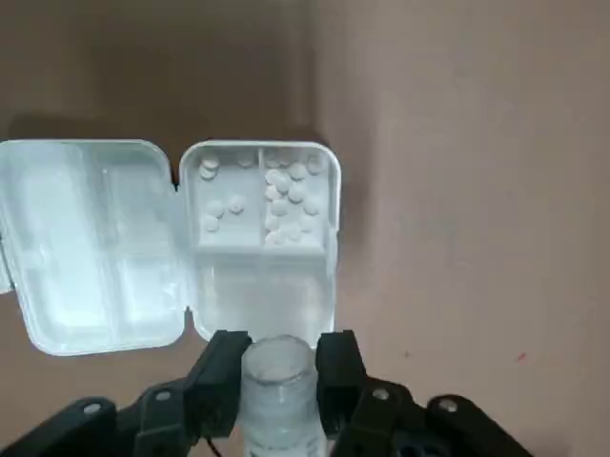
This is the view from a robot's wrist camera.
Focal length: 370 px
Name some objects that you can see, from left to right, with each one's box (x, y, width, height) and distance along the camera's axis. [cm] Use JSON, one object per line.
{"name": "white plastic pill box", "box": [0, 140, 340, 215], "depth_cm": 18.0}
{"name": "white round pill", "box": [199, 166, 18, 14], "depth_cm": 17.2}
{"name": "white round pill", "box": [201, 152, 18, 17], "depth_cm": 16.9}
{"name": "white round pill", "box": [203, 215, 16, 17], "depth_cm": 18.1}
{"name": "white round pill", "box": [206, 200, 18, 18], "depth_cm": 17.9}
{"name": "white round pill", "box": [228, 195, 18, 20], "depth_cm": 17.9}
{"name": "white round pill", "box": [237, 150, 18, 18], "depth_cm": 17.0}
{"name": "white round pill", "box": [264, 151, 15, 18], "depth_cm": 16.9}
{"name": "white round pill", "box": [265, 186, 17, 15], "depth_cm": 17.7}
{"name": "white round pill", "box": [265, 215, 15, 16], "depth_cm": 18.1}
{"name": "white round pill", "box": [265, 230, 20, 16], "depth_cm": 18.2}
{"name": "white round pill", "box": [265, 169, 18, 16], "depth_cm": 17.3}
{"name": "white round pill", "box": [271, 200, 17, 16], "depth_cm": 17.9}
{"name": "white round pill", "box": [274, 174, 18, 20], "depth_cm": 17.5}
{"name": "white round pill", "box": [288, 184, 17, 20], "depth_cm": 17.7}
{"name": "white round pill", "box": [289, 162, 18, 19], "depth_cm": 17.2}
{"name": "white round pill", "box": [299, 215, 16, 17], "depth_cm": 18.1}
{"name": "white round pill", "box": [303, 197, 16, 18], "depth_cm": 17.9}
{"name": "white round pill", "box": [307, 153, 19, 22], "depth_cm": 16.8}

